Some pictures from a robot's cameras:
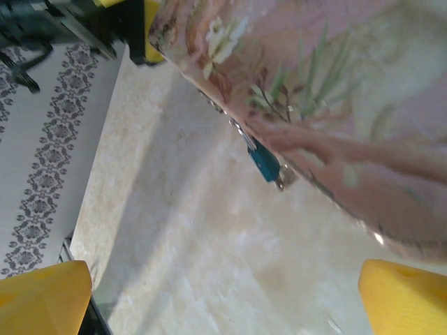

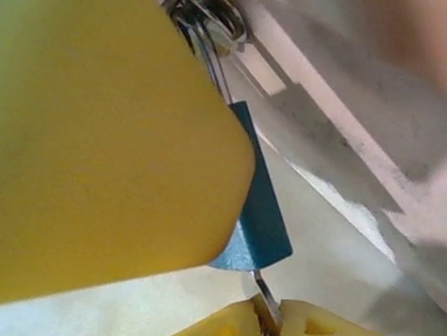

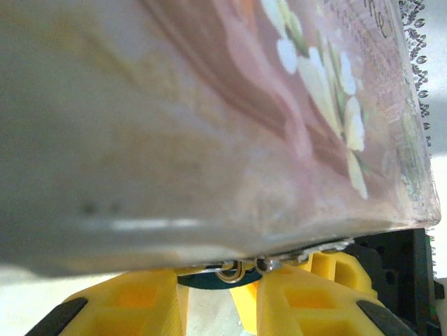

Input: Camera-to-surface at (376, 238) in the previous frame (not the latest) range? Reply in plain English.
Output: Roughly 103 mm.
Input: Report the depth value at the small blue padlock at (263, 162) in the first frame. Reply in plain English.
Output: Around 170 mm.
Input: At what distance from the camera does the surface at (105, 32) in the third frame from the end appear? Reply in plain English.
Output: Somewhere near 223 mm.
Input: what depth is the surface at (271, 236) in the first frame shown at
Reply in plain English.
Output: Approximately 189 mm.
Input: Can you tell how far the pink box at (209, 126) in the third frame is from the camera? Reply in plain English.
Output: The camera is 55 mm from the pink box at (209, 126) in the third frame.
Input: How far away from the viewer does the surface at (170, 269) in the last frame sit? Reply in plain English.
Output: It's 78 mm away.
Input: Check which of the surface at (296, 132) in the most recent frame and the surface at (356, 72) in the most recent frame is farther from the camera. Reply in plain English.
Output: The surface at (356, 72) in the most recent frame is farther.
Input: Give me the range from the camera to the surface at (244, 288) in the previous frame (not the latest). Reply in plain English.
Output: 113 mm from the camera.
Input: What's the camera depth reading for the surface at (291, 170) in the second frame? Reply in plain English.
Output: It's 125 mm away.
